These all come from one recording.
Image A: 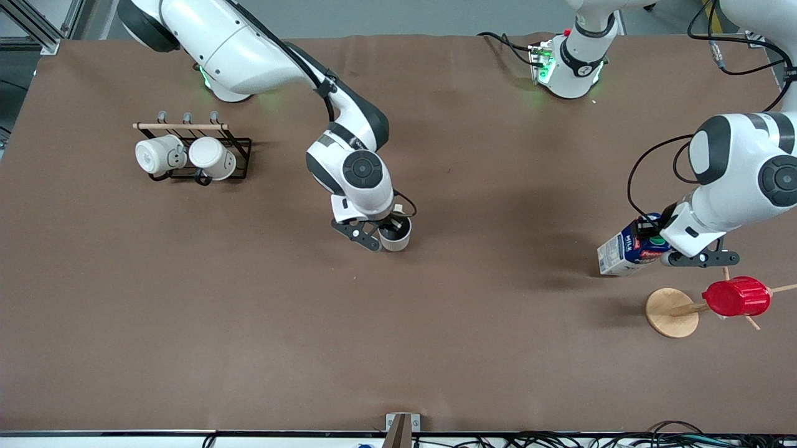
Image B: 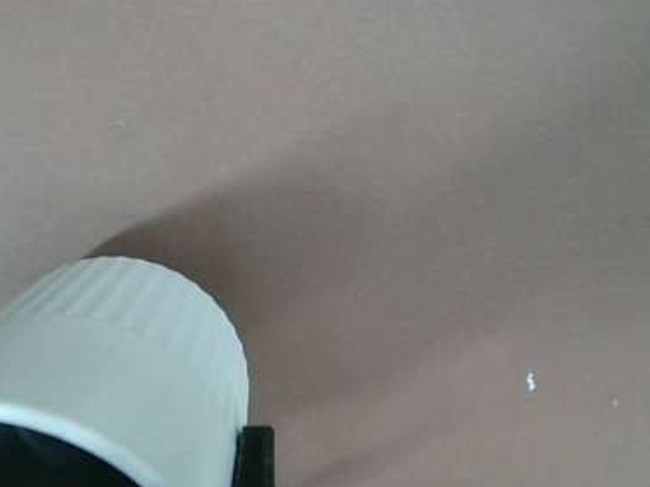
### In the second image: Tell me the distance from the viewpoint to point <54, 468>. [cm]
roughly 18.3 cm

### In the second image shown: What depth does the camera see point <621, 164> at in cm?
roughly 21.0 cm

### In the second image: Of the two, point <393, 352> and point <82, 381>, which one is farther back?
point <393, 352>

